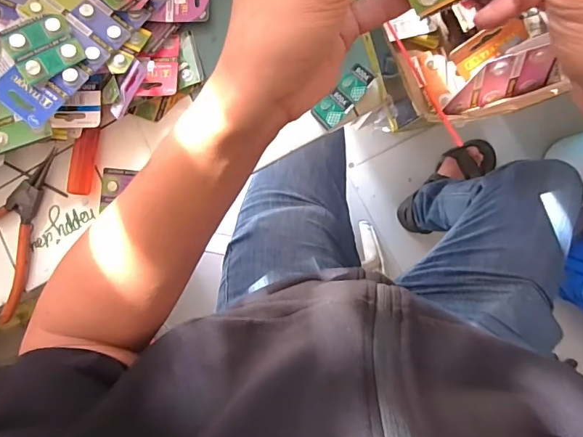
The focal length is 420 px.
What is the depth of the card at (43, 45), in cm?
33.6
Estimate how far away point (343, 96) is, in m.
0.34
